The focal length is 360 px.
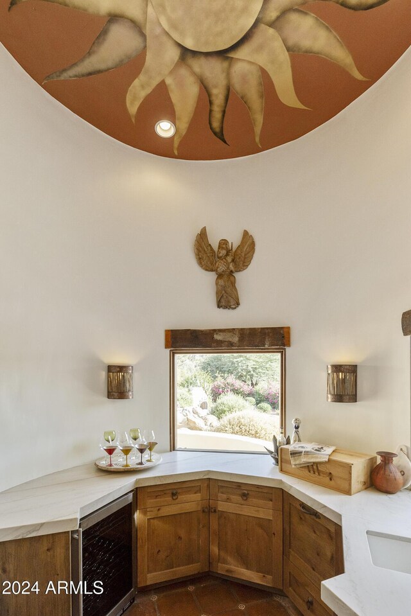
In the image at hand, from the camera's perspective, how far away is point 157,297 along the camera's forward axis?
3.15 m

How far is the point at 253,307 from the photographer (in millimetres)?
3092

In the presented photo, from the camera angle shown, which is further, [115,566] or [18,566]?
[115,566]

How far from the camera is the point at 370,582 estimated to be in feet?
4.09

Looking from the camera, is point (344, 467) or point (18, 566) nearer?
point (18, 566)

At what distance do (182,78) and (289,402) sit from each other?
8.51 ft

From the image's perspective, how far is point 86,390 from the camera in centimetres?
280

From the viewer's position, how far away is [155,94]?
8.66 ft

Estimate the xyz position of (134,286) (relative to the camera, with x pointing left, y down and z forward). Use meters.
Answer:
(0.61, -0.18, 3.09)

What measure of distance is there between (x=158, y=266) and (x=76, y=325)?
2.85 ft

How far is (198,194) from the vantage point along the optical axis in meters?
3.26

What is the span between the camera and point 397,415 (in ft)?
7.78

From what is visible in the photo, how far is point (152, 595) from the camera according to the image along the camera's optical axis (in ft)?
8.02

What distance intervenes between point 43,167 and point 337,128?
2279 millimetres

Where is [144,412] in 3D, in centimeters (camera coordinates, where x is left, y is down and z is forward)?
(52, 89, 304)

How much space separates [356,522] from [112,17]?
3124 mm

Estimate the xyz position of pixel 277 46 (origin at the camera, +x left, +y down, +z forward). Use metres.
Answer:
(-0.46, -1.69, 2.33)

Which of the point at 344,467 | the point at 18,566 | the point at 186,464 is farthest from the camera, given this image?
the point at 186,464

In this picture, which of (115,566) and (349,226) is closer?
(115,566)

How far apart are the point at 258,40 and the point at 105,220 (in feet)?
5.53

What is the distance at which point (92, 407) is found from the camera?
282cm

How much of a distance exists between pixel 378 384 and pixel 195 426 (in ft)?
5.08

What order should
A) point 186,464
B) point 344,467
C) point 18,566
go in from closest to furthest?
point 18,566 < point 344,467 < point 186,464
